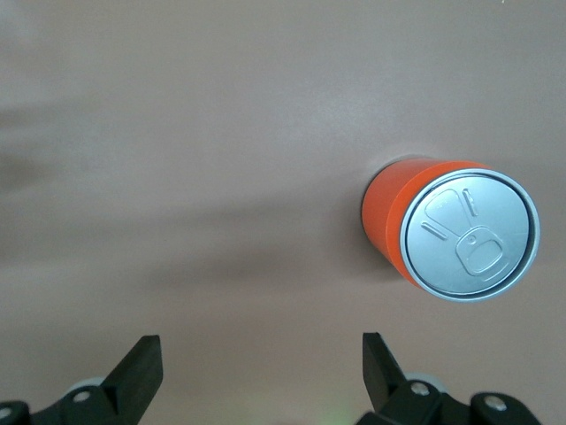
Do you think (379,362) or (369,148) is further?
(369,148)

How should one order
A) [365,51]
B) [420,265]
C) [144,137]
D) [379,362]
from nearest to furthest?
[379,362]
[420,265]
[365,51]
[144,137]

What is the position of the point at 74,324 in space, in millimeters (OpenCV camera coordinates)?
(-411, 216, 662)

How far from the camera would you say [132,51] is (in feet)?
1.868

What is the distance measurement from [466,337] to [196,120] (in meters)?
0.632

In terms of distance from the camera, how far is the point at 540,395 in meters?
0.652

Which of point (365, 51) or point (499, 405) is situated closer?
point (499, 405)

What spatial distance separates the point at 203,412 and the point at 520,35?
88.8 cm

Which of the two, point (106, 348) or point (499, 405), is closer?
point (499, 405)

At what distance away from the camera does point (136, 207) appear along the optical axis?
617mm

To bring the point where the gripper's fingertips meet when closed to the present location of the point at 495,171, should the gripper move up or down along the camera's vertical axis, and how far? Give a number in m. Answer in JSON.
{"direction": "up", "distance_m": 0.110}

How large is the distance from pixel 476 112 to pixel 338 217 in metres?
0.288

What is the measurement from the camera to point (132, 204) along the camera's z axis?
61.6 centimetres

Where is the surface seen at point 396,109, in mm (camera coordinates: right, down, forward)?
(186, -175, 571)

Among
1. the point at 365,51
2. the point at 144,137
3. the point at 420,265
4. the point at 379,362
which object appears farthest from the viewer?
the point at 144,137

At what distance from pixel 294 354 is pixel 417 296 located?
25.7 centimetres

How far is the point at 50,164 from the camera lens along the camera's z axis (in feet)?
1.993

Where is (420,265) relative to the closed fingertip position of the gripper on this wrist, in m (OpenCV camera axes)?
(0.178, 0.004, 0.259)

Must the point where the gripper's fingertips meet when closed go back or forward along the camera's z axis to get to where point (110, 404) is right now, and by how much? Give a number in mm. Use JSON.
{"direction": "back", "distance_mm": 54}

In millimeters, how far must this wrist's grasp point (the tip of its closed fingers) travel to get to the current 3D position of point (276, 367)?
556

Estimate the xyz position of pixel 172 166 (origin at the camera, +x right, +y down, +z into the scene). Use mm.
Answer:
(-198, -83, 602)

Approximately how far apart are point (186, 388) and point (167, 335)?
0.120 meters

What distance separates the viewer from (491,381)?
0.652m

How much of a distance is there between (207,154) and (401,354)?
51.8cm

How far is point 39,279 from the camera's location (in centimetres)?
64.7

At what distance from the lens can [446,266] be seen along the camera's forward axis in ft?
1.378

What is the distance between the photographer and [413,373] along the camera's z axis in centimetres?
65.3
